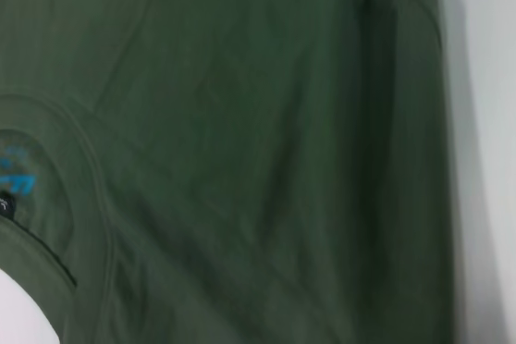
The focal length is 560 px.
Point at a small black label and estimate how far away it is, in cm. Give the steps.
Location: (5, 204)
Opposite edges: (3, 190), (3, 215)
Apparent span = 215 - 190 = 25 px
True span: about 1.4 cm
Depth = focal length * true span / apparent span = 560 * 1.4 / 25 = 31.4 cm
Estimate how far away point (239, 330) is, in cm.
22.9
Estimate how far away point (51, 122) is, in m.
0.300
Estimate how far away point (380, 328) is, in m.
0.196
